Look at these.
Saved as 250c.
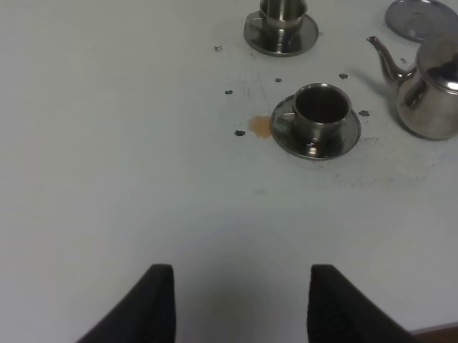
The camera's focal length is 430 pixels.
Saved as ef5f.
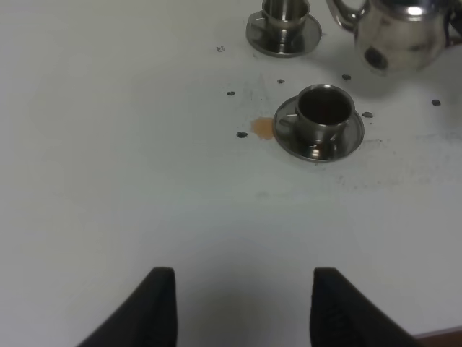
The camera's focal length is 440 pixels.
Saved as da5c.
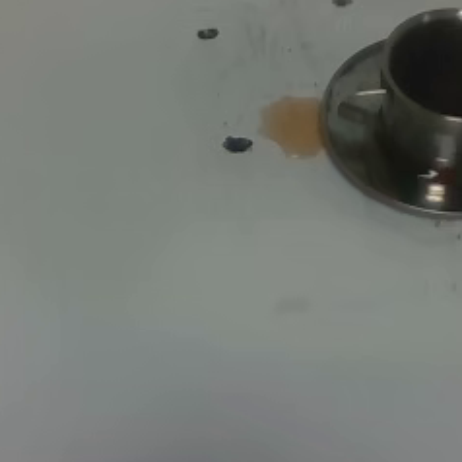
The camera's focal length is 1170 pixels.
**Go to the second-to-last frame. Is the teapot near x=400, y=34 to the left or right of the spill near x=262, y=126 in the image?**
Right.

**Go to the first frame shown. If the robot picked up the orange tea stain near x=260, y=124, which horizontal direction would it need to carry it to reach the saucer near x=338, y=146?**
Right.

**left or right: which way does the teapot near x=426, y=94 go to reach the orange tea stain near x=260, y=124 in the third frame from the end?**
Left.

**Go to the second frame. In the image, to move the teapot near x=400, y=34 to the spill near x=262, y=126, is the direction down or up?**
Down.

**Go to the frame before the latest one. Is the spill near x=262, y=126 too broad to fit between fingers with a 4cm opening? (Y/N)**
N.

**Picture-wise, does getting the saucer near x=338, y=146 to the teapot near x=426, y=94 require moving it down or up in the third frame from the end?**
Up.

